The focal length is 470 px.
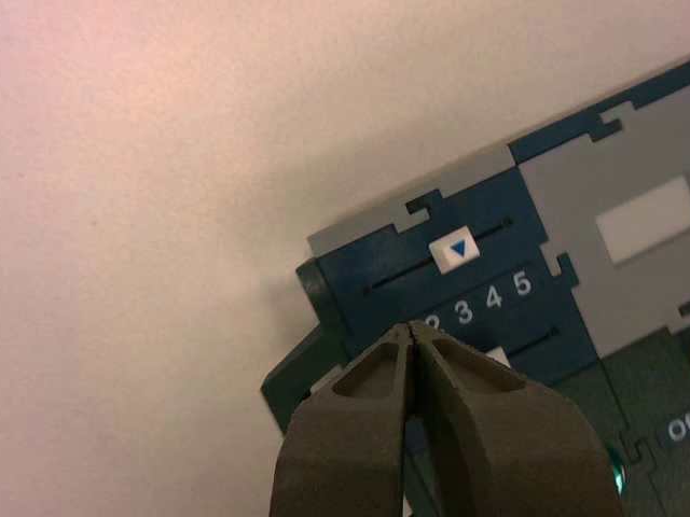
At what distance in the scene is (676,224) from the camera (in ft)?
0.683

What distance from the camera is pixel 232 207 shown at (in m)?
0.292

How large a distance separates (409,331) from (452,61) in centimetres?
22.0

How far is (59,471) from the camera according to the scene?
29.7 centimetres

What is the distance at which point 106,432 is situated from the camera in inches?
11.68

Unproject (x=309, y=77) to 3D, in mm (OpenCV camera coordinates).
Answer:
(-21, -112, 290)

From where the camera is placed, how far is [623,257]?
0.209 m

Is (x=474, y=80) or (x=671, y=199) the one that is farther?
(x=474, y=80)

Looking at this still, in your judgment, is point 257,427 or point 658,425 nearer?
point 658,425

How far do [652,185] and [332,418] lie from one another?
0.203 meters

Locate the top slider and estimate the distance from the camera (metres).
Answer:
(455, 248), 0.199 metres

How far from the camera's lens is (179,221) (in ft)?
0.959

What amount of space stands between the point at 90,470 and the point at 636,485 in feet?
1.014

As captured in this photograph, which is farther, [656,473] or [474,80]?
[474,80]

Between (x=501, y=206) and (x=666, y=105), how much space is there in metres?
0.092

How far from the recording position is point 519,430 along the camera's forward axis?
0.072 m

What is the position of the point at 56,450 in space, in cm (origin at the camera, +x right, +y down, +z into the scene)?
(-17.6, 11.8, 29.7)

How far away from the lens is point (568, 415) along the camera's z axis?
0.246 feet
